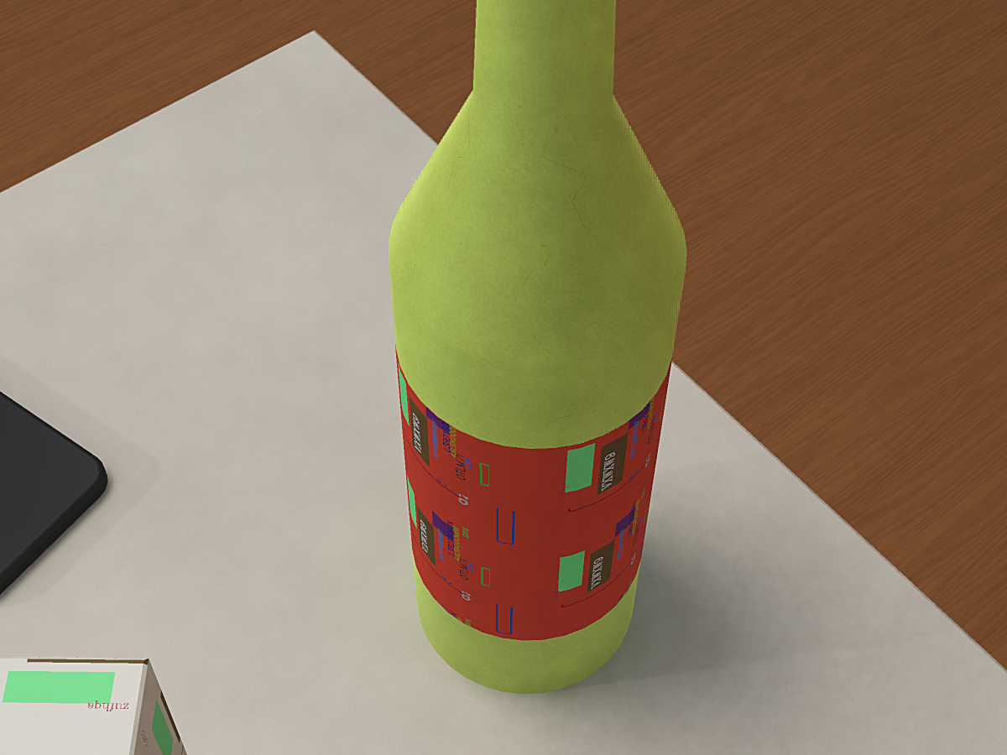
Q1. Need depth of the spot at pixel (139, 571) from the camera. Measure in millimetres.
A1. roughly 557 mm

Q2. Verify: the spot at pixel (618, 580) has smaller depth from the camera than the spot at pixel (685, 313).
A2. yes

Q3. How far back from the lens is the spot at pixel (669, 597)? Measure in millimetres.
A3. roughly 552 mm

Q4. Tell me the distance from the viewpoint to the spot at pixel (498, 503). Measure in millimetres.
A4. roughly 433 mm

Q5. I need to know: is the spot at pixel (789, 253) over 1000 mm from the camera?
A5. yes

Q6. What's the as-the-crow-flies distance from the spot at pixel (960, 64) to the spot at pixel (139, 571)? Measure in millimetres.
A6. roughly 1535 mm

